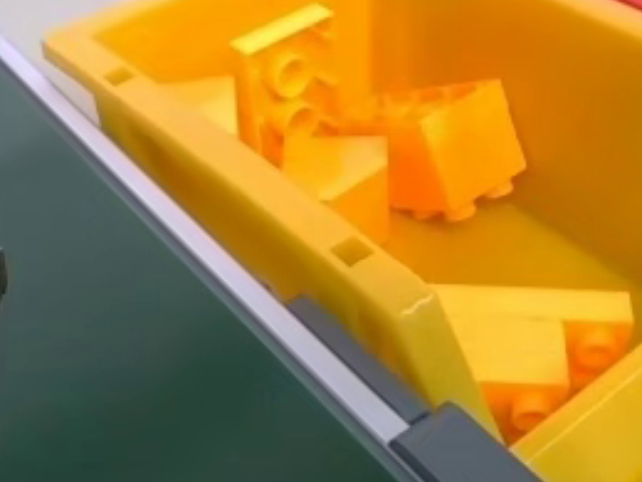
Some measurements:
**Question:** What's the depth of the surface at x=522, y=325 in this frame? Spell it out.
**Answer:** twenty-two centimetres

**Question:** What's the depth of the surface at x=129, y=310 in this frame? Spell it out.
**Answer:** eighteen centimetres

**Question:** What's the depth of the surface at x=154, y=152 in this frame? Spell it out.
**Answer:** twenty-two centimetres

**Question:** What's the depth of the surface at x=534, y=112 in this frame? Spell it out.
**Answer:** twenty-eight centimetres

